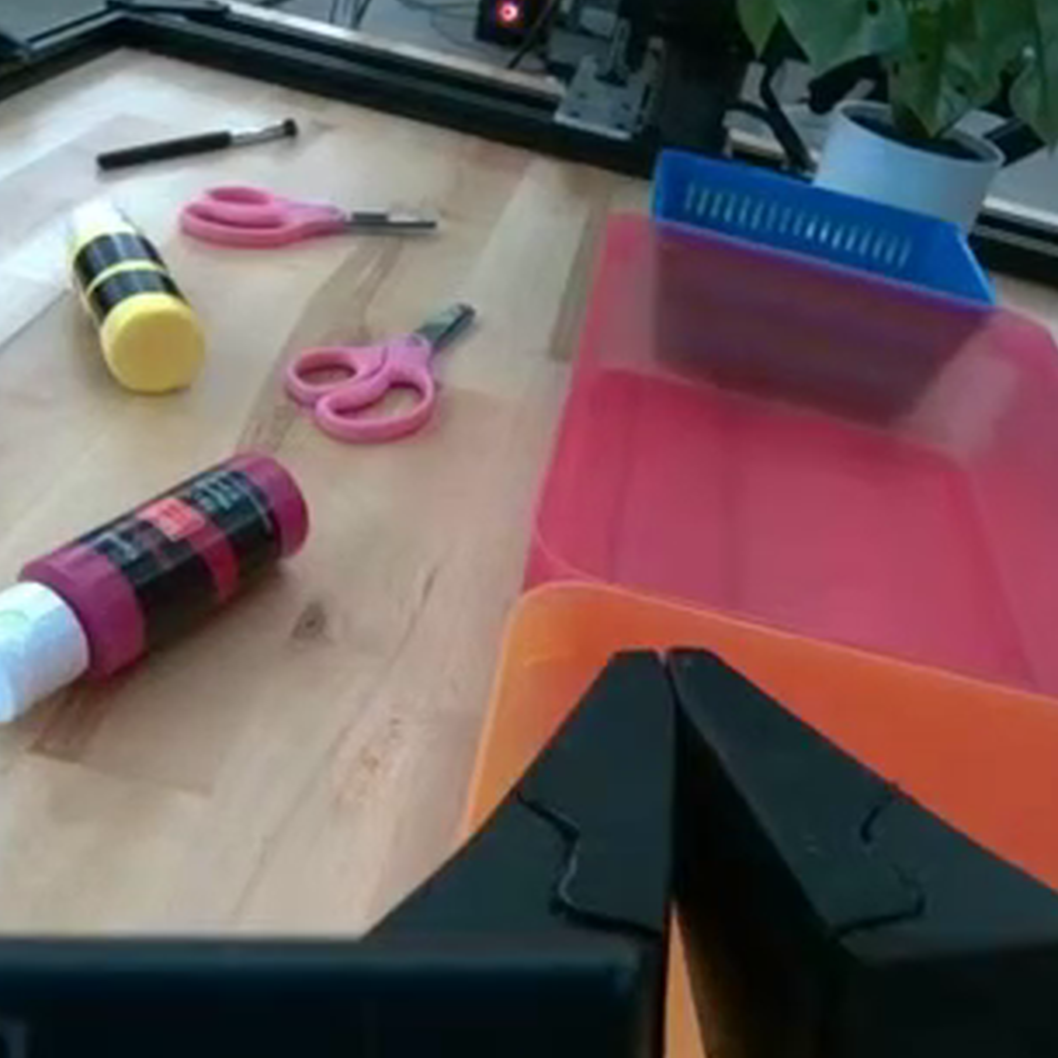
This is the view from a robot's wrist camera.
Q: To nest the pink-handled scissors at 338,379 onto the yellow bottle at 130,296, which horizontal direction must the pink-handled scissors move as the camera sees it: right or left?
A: Left.
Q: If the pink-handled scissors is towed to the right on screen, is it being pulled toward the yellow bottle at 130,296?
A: No.
